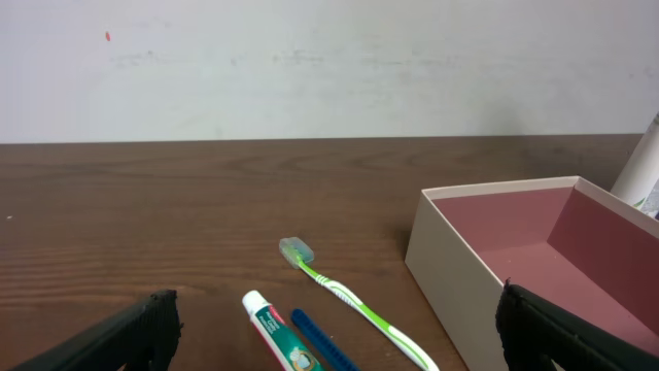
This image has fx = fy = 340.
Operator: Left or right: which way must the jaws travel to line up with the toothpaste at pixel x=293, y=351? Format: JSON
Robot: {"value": "left"}
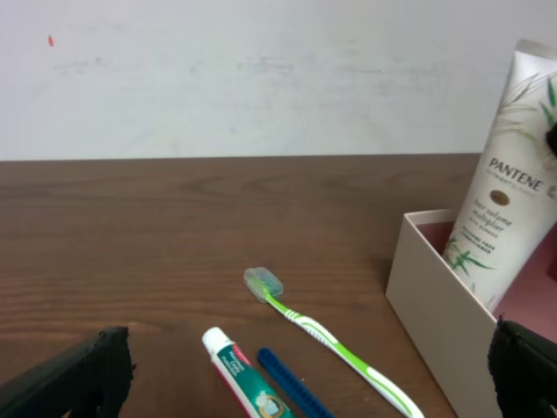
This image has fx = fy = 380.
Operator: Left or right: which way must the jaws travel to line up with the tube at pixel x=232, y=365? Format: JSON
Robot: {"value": "left"}
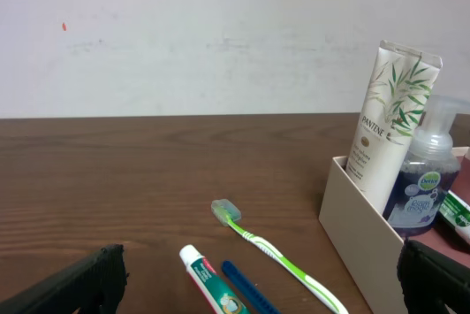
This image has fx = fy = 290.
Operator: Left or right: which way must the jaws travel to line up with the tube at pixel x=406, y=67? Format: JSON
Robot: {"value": "right"}
